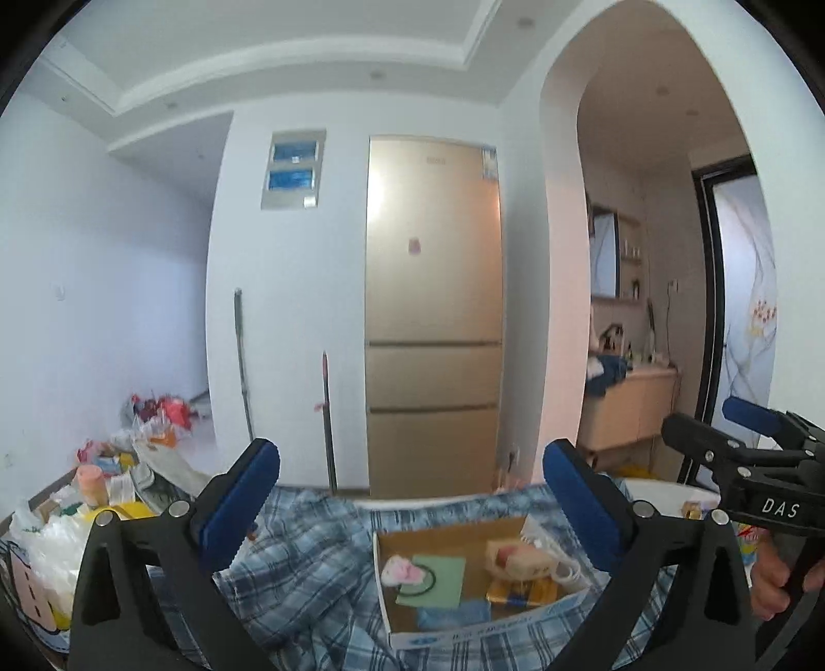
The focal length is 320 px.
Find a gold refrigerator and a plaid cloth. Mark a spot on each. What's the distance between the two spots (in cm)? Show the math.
Gold refrigerator: pixel (433, 222), depth ~ 111.4 cm
Plaid cloth: pixel (302, 588), depth ~ 28.4 cm
Gap across the image ~ 78.3 cm
Depth gap = 111.4 - 28.4 = 83.0 cm
Distance = sqrt(gap across the image**2 + depth gap**2) = sqrt(78.3**2 + 83.0**2) = 114.1 cm
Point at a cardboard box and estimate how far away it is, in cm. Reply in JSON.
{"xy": [465, 541], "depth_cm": 41.0}
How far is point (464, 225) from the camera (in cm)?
112.9
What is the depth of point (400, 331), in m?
1.144
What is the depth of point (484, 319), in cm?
117.8
